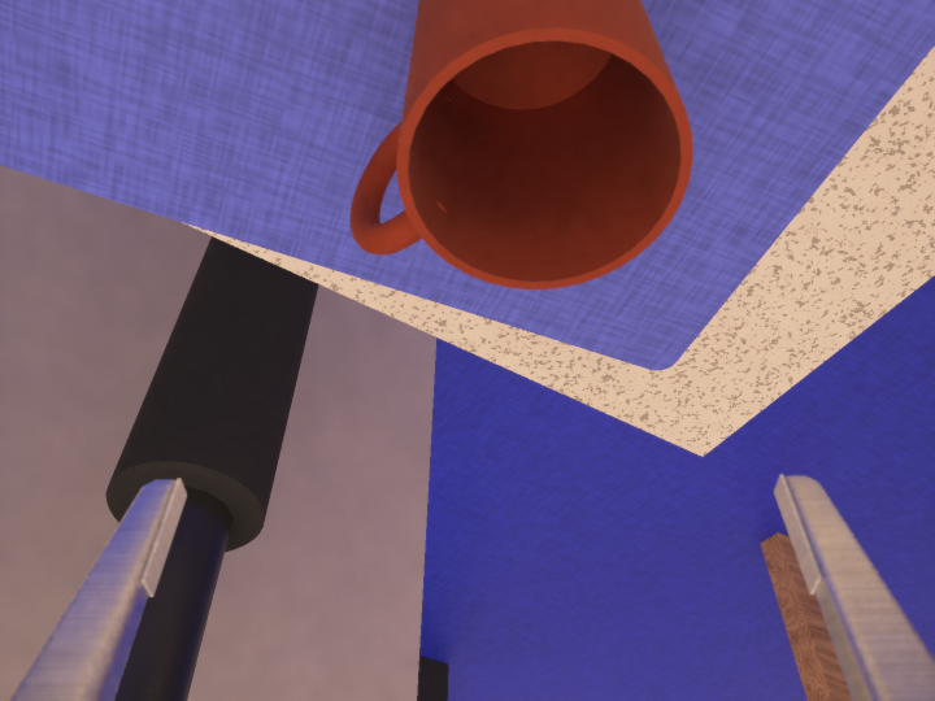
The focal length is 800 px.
left or right from the gripper to the mug:
right
the mug offset from the jaw tips along pointing direction (centimeters):
17.8
lateral correction for the spot at pixel 190,160:
left
the spot at pixel 64,34 L/R of the fingertips:
left
L/R of the spot at pixel 190,147 w.r.t. gripper:
left
